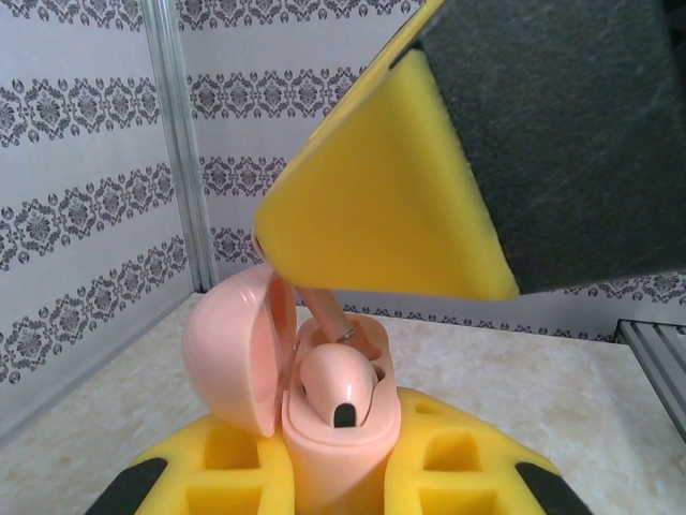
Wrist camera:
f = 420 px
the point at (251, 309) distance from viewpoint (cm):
6.9
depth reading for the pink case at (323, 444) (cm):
6.3
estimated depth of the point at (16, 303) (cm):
50.1
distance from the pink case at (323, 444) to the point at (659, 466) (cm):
50.0
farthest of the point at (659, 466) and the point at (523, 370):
point at (523, 370)
